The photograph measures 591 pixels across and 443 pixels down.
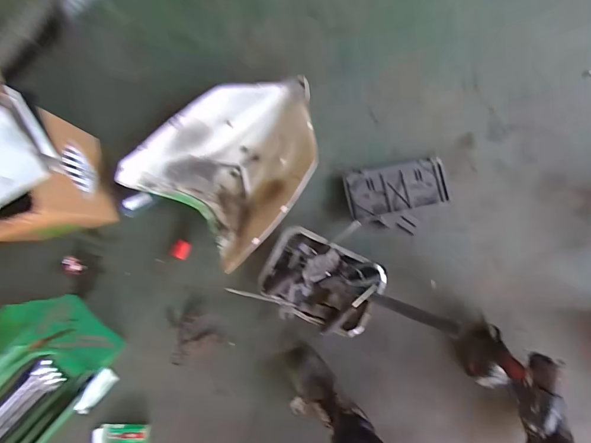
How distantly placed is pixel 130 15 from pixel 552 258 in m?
1.318

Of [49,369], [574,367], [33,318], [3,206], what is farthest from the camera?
[574,367]

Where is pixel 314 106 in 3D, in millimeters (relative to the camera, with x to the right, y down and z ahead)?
(53, -329, 981)

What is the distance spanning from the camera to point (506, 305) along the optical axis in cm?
93.8

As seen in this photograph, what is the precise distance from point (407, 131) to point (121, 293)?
2.987 ft

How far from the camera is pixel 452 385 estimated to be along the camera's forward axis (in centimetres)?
98.3

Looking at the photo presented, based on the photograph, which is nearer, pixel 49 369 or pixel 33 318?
pixel 49 369

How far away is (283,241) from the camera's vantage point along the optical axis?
0.915m

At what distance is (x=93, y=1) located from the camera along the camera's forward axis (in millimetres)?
914

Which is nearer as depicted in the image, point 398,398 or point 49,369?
point 49,369

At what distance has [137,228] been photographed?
0.952 meters

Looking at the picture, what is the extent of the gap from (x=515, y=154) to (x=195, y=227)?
3.001ft

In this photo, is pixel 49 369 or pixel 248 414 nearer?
pixel 49 369

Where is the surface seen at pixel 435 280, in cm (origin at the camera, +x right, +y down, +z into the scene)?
(38.7, 16.3, 94.9)

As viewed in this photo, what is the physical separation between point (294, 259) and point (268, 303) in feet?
0.476

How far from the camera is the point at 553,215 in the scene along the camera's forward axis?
3.150ft

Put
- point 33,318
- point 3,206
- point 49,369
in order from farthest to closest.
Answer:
1. point 33,318
2. point 49,369
3. point 3,206

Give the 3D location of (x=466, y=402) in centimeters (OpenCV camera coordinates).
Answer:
(48.3, 51.1, 97.0)

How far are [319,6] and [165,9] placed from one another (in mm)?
442

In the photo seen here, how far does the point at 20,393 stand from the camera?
0.680 meters

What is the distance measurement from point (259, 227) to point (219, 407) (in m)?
0.514

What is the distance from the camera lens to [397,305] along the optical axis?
3.077ft

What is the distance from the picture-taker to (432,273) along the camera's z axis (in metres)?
0.953
